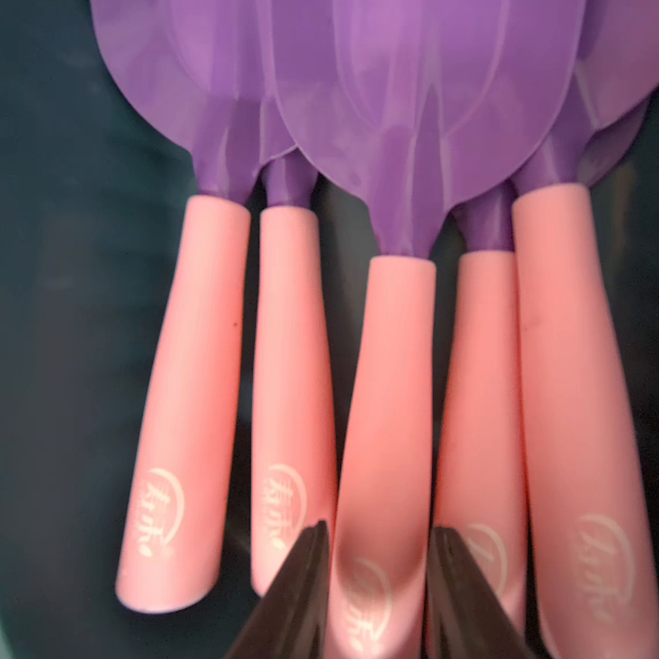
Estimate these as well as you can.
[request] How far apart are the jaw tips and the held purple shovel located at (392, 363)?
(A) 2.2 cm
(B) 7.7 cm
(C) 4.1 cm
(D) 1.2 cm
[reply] (C) 4.1 cm
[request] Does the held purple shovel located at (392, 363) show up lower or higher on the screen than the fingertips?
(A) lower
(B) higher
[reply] (B) higher
